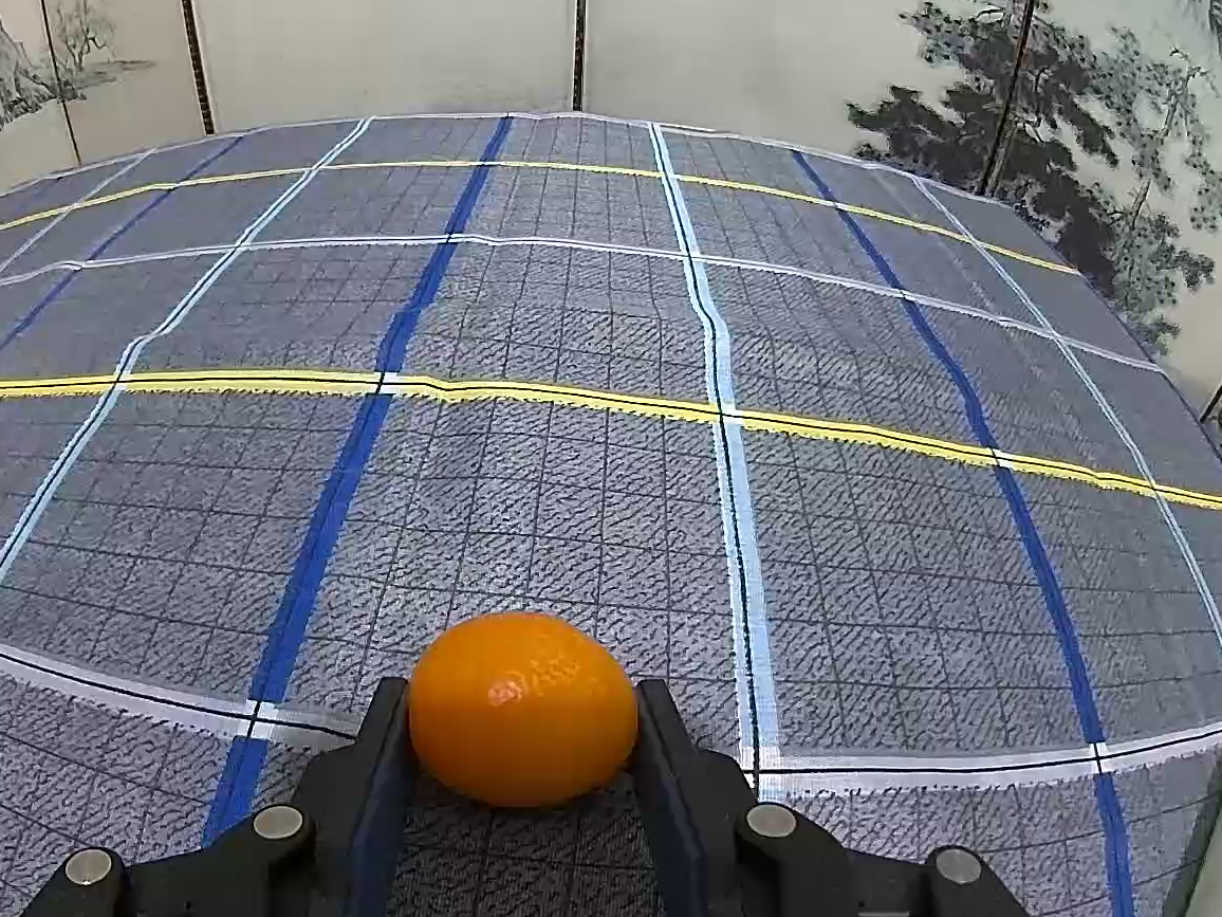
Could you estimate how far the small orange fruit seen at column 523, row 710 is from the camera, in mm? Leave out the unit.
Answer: 97
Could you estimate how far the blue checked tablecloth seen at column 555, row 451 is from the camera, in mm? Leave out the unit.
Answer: 175
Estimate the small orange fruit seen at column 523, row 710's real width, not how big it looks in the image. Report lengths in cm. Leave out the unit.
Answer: 4
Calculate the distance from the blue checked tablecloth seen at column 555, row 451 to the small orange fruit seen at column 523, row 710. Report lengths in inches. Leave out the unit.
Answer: 4
